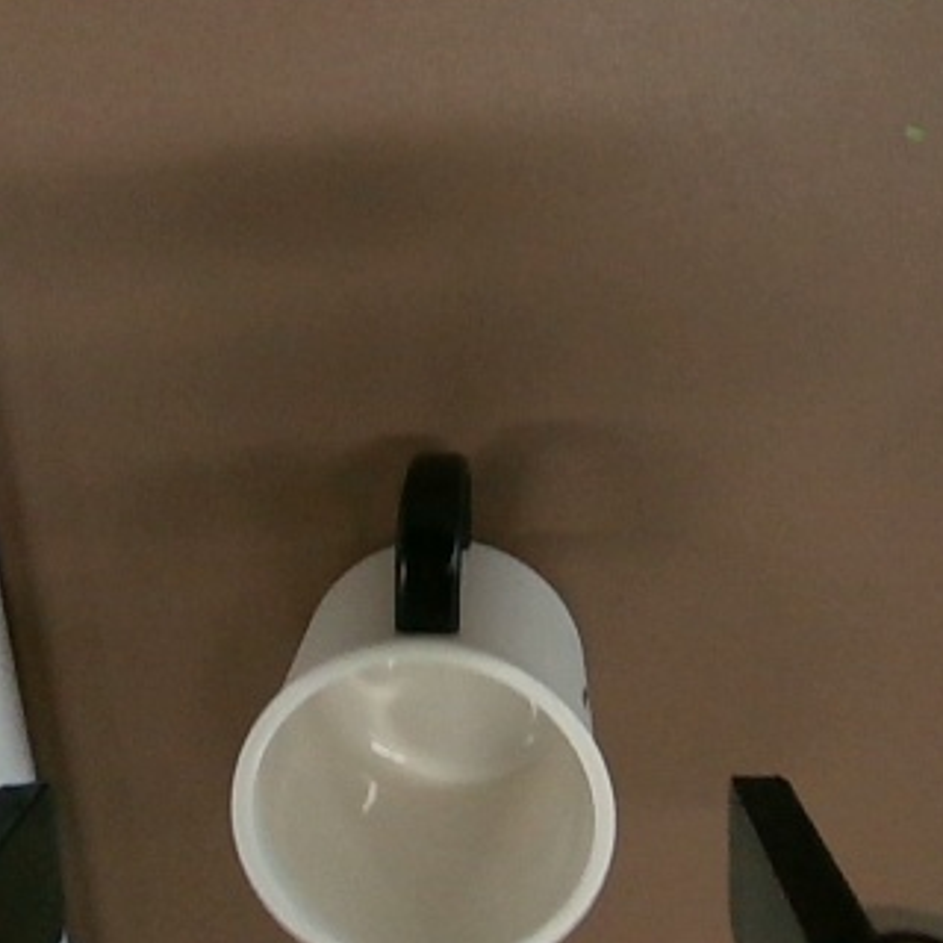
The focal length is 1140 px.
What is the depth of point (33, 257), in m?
0.336
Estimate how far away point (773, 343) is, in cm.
32.7
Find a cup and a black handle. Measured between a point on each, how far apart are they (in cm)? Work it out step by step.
Cup: at (419, 779), depth ~ 36.3 cm
Black handle: at (434, 511), depth ~ 29.9 cm
Difference in the image plane ~ 9.3 cm
Depth difference = 36.3 - 29.9 = 6.4 cm
Distance = sqrt(difference in the image plane**2 + depth difference**2) = sqrt(9.3**2 + 6.4**2) = 11.3 cm
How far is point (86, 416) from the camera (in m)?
0.346
